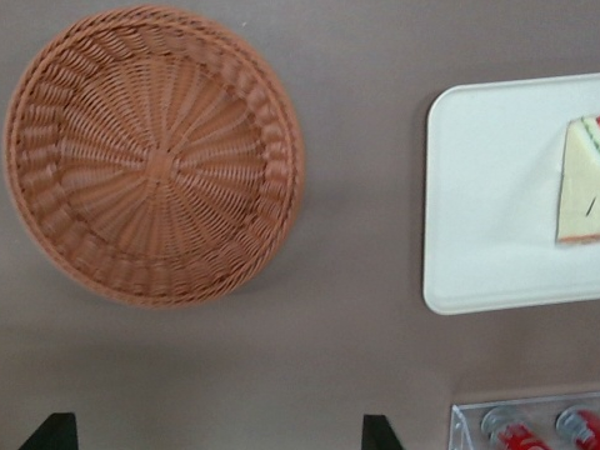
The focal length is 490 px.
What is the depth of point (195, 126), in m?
0.50
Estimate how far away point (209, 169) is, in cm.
51.8
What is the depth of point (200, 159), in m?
0.51
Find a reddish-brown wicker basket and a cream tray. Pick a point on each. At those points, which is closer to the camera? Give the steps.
Reddish-brown wicker basket: at (154, 154), depth ≈ 51.1 cm
Cream tray: at (481, 210), depth ≈ 56.5 cm
Depths: 51.1 < 56.5
Closer: reddish-brown wicker basket
